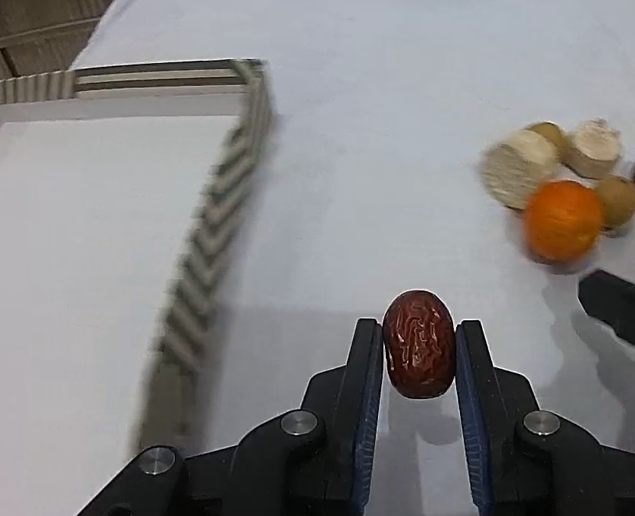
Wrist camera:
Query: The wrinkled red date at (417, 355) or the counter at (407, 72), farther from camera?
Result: The counter
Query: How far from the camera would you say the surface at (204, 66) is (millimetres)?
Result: 223 mm
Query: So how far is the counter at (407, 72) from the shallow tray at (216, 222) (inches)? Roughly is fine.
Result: 6 in
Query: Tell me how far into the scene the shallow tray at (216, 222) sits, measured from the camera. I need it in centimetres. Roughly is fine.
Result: 18 cm
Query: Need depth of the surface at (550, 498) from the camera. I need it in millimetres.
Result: 59 mm
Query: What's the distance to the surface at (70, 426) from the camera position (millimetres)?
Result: 166 mm
